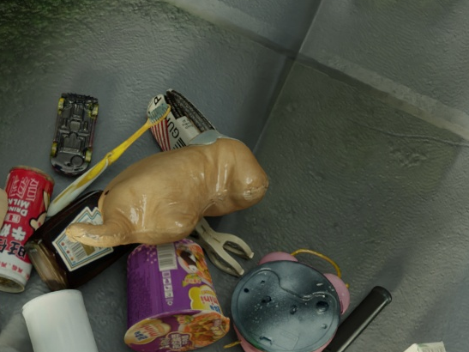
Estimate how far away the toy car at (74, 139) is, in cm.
92.6
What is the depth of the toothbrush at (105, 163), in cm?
89.9
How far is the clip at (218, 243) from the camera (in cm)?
90.0
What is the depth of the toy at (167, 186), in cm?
81.4
